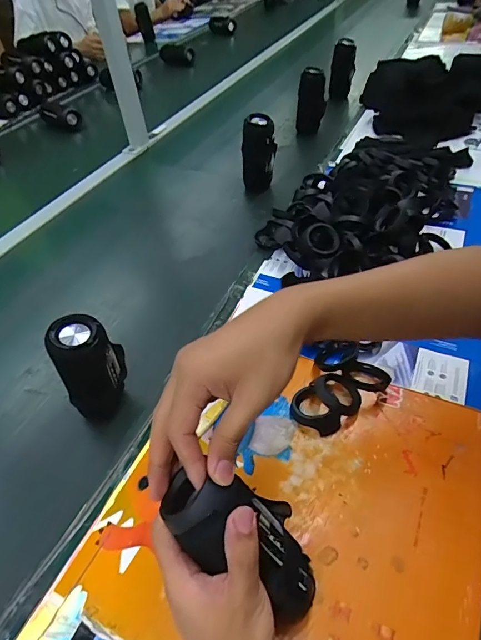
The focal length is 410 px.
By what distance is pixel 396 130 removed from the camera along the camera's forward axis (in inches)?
39.54

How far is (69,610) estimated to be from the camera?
385 mm

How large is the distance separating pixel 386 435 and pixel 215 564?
27.0cm

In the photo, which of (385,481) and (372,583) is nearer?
(372,583)

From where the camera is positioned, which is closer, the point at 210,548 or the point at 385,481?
the point at 210,548

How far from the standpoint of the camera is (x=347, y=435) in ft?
1.62

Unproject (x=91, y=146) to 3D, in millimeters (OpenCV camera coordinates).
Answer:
(-647, -756, 1766)

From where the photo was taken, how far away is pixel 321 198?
0.74 meters

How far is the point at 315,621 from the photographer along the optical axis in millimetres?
368

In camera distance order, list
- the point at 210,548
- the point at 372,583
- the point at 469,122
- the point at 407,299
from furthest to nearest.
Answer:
the point at 469,122 → the point at 372,583 → the point at 407,299 → the point at 210,548

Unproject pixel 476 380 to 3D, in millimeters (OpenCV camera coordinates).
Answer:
(305, 79, 524)

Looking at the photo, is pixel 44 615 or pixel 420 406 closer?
pixel 44 615

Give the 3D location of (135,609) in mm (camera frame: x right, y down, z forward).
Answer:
(-99, 273, 383)

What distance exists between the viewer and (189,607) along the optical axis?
0.29 metres

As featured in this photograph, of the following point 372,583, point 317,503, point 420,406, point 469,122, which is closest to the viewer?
point 372,583

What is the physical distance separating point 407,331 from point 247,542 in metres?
0.22

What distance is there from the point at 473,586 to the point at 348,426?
189mm

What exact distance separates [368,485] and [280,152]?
36.56 inches

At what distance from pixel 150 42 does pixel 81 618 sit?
252.3 cm

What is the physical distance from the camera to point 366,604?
373mm

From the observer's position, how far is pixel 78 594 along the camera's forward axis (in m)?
0.39

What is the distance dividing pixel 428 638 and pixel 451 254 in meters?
0.34

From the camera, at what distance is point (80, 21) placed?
82.88 inches
